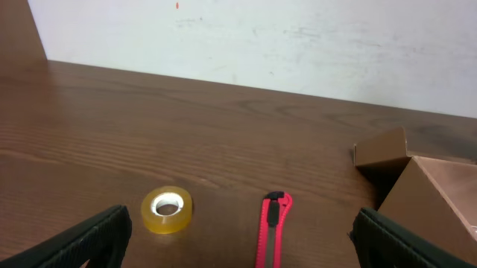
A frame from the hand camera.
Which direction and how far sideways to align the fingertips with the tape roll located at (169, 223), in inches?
3.0 to the left
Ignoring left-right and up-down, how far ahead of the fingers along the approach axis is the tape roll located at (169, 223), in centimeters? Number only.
12.0
